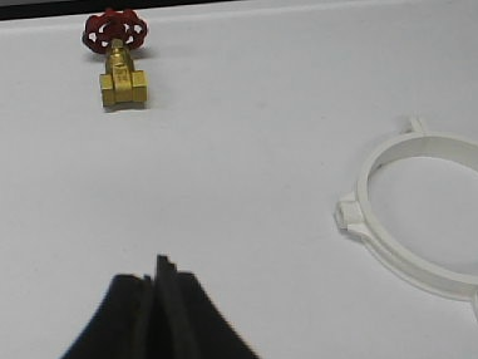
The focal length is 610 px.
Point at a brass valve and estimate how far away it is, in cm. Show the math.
Pixel: (123, 84)
Opposite edges: (100, 75), (137, 70)
Span in pixels = √((137 - 100)² + (75 - 70)²) = 37 px
Physical span ≈ 2.8 cm
Depth = focal length × physical span / span in pixels = 610 × 2.8 / 37 = 46.2 cm
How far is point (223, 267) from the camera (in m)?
0.38
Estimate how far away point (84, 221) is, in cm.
40.7
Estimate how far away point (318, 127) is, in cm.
45.9
